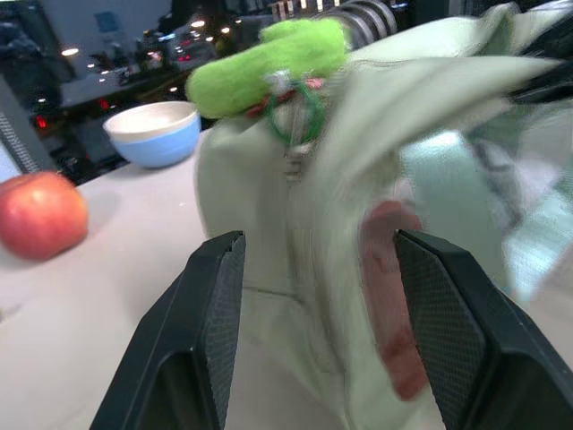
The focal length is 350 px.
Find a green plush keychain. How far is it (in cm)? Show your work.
Location: (301, 47)
Edge pixels: (188, 97), (344, 32)
Apparent span = √((344 - 188)² + (97 - 32)²) = 169 px
Physical span ≈ 7.0 cm
Distance = focal length × physical span / apparent span = 350 × 7.0 / 169 = 14.5 cm
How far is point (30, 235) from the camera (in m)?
0.336
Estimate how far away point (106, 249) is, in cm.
35.6
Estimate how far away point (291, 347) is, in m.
0.143
